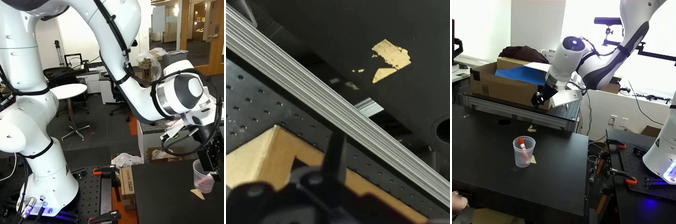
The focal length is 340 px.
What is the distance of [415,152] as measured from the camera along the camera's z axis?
1.969ft

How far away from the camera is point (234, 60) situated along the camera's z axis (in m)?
0.362

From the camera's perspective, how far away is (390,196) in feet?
1.735

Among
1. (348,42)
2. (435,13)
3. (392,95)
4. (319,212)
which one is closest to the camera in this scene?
(319,212)

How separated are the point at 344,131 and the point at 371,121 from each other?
67 mm

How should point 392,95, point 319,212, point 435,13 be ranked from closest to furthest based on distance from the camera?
point 319,212
point 435,13
point 392,95

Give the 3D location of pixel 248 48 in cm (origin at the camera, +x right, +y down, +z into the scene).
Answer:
(-9.8, -7.0, 38.3)

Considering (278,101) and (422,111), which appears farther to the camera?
(422,111)

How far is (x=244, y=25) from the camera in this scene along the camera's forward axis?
39.1 centimetres

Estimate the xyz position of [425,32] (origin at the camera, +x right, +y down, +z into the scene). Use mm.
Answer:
(104, -95, 395)

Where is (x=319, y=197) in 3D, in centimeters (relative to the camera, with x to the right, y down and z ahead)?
(-0.6, 2.7, 10.7)

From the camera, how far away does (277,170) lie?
1.305 ft

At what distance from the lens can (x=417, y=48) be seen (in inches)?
16.36

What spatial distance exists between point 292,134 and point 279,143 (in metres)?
0.029

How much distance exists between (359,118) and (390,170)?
0.091 metres

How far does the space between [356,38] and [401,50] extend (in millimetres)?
59

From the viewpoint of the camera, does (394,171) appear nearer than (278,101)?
No

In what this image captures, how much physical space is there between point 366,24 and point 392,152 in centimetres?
20.4

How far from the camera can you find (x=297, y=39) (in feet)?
1.406

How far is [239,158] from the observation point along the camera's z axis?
0.452m

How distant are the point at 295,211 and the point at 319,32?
0.329 meters

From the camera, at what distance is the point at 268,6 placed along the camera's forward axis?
1.296 feet

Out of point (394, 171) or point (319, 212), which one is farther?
point (394, 171)
